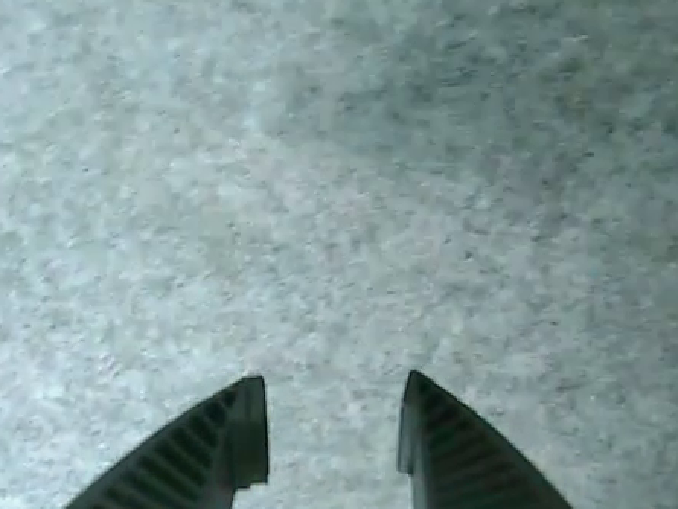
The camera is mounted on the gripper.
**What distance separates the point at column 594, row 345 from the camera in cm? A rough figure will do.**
~20cm.

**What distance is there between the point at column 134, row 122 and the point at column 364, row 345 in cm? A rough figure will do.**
~9cm.

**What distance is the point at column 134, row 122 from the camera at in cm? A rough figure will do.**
~18cm.

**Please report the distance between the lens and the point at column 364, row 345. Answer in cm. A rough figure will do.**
~20cm.

